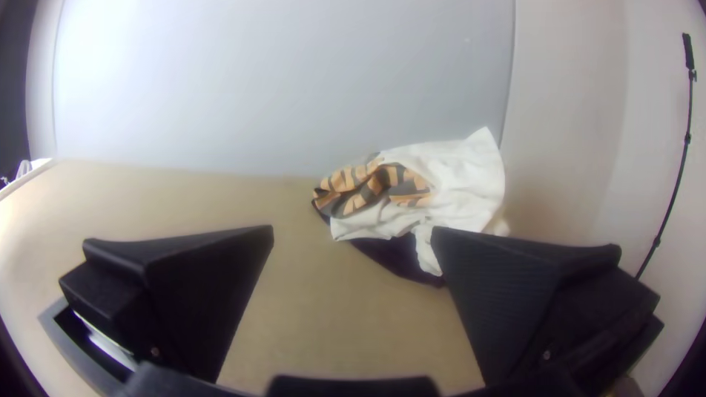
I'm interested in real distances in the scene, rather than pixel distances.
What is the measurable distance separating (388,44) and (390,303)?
0.584 m

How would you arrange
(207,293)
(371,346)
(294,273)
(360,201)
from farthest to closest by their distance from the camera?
(360,201), (294,273), (371,346), (207,293)

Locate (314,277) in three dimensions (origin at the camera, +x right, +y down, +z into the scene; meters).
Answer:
(-0.045, 0.094, 0.290)

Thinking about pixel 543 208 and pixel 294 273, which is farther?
pixel 543 208

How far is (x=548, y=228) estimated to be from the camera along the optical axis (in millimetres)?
577

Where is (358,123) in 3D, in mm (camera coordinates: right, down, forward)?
(14, -192, 636)

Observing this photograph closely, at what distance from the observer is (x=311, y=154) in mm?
657

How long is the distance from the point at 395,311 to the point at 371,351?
2.31 inches

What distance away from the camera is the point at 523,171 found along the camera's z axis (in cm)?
65.8

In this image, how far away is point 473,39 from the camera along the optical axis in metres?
0.560

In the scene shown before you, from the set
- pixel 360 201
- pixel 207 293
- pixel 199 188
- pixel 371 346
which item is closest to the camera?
pixel 207 293

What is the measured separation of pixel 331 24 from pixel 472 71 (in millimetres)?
412

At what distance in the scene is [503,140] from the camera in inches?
27.91

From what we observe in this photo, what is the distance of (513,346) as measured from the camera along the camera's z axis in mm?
54

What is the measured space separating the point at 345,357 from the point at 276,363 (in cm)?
6.0

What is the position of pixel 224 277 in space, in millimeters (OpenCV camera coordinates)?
(-37, 24, 65)

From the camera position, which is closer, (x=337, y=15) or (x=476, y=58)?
(x=337, y=15)

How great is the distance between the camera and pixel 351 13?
1.671ft

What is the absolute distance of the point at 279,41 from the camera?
0.523 metres

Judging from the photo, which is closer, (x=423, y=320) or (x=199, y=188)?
(x=423, y=320)

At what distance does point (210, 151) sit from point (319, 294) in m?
0.557

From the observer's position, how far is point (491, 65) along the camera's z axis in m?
0.598

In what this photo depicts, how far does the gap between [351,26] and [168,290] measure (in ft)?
2.153
